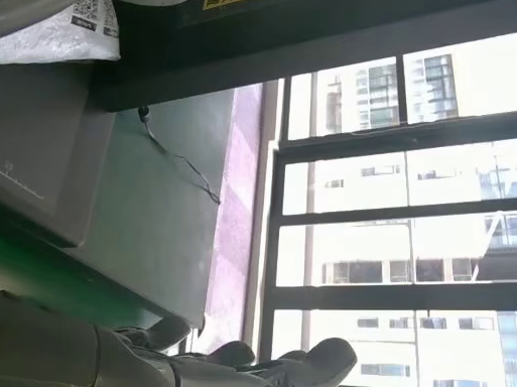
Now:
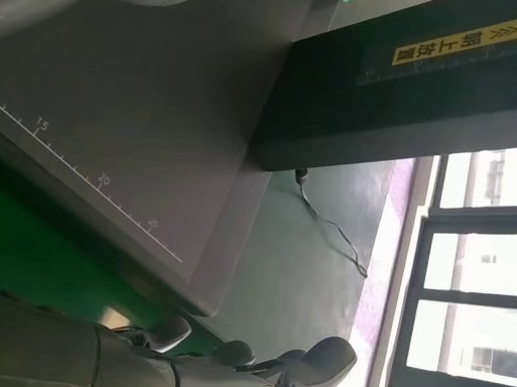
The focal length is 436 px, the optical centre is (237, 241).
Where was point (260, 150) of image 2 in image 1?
[100, 92]
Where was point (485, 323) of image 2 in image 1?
[337, 237]
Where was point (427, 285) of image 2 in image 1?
[286, 212]
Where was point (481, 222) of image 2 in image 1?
[323, 149]
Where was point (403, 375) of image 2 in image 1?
[275, 295]
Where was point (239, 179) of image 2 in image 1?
[84, 121]
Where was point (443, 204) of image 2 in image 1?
[291, 136]
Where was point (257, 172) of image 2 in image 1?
[101, 114]
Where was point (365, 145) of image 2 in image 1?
[189, 81]
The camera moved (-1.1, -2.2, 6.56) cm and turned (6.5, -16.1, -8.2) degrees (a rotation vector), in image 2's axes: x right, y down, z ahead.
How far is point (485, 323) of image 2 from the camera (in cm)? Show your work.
Match in image 1: (337, 237)
Lens distortion: small
With the camera's turn undone = (337, 237) rotated by (-6.5, 16.1, 8.2) degrees = (476, 315)
Shift in x = 476 - 485 = -9 px, too small to triangulate
Depth ~ 164.8 cm
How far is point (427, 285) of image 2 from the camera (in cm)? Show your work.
Match in image 1: (286, 212)
Lens distortion: small
With the camera's turn undone = (286, 212) rotated by (-6.5, 16.1, 8.2) degrees = (418, 278)
Shift in x = 418 - 427 = -9 px, too small to triangulate
Depth ~ 179.5 cm
